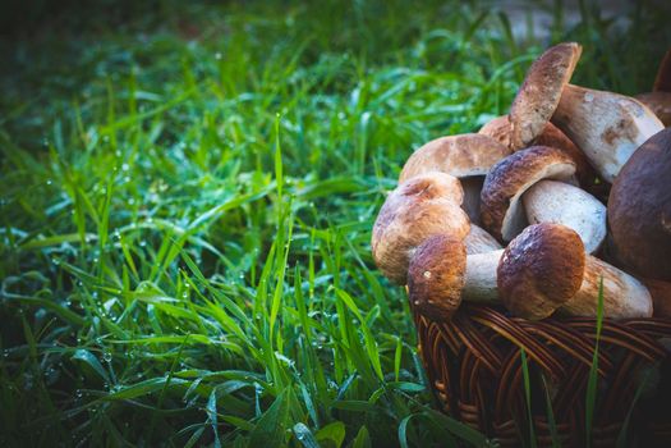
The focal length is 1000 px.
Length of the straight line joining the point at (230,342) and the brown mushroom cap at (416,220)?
Around 18.5cm.
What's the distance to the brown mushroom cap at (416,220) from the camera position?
Around 63.9cm.
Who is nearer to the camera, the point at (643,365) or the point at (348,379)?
The point at (643,365).
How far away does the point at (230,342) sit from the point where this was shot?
Around 73.9cm.
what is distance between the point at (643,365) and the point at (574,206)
Around 11.9cm.
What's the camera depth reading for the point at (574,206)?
Around 65.3cm.
